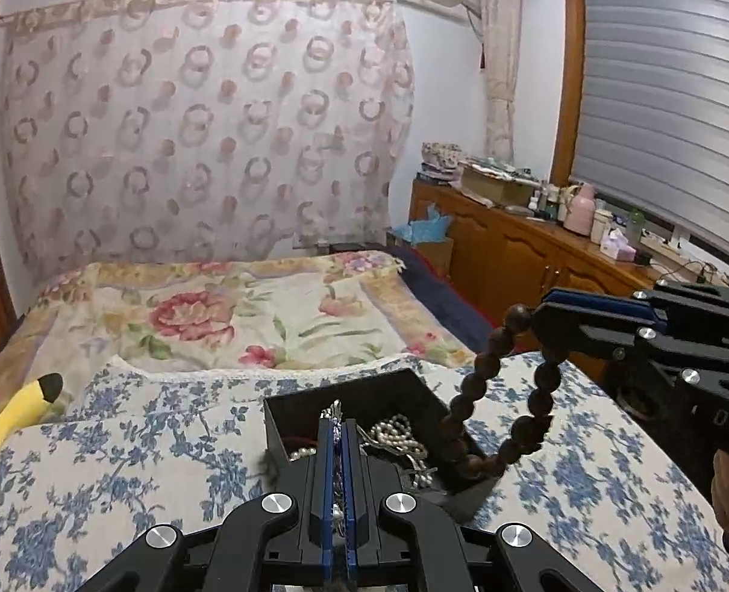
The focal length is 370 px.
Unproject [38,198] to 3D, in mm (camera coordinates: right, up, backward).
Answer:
(-1665, 579, -1326)

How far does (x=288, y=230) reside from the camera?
2073 mm

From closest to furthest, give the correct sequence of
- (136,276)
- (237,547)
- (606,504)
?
1. (237,547)
2. (606,504)
3. (136,276)

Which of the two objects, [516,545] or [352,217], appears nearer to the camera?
[516,545]

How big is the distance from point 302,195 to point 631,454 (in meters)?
1.965

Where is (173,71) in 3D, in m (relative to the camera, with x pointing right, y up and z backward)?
(-0.912, 1.160, -1.423)

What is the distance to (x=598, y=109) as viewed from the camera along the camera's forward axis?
1477 millimetres

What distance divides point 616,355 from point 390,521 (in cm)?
10.2

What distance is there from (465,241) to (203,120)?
1.484 m

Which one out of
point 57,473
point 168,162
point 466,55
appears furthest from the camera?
point 466,55

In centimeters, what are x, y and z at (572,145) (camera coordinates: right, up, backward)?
(113.3, 84.4, -167.1)

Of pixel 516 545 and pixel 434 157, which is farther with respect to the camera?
pixel 434 157

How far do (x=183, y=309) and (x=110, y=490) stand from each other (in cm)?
86.6

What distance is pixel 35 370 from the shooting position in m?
0.580

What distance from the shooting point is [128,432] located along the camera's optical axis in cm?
26.2

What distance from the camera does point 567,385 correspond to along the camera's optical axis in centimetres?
40.8

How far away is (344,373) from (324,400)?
0.534 m

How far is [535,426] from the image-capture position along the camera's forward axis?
144 mm

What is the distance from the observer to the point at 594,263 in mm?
1229

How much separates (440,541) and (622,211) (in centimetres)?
194.1

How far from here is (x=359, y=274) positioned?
132.6cm

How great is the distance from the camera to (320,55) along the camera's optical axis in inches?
66.63

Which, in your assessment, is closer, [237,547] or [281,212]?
[237,547]
